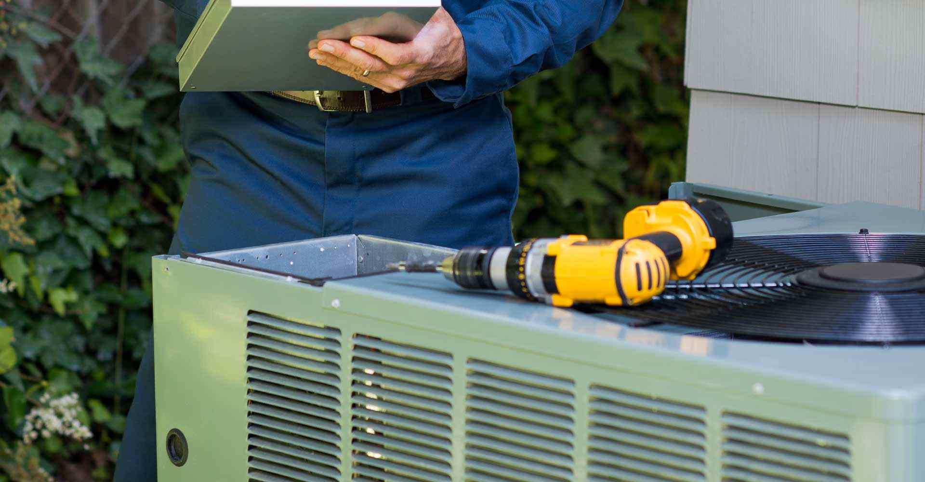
Question: Looking at this photo, is the gold belt buckle near (325, 109) or the yellow cordless drill farther from where the picture was taken?
Answer: the gold belt buckle

Question: Let me check the distance from the yellow cordless drill near (601, 260) to the gold belt buckle near (325, 109). Round it. Write numbers in words.
Answer: sixty-five centimetres

Question: From where this photo was taken, how far away is pixel (314, 222)? Round it. Write numbers in words.
Answer: two hundred eight centimetres

Question: Need to know the nearer one: pixel (524, 13) or pixel (165, 319).
Answer: pixel (165, 319)

Question: Quick one: the brown leather belt nearer the lens than pixel (384, 391)?
Answer: no

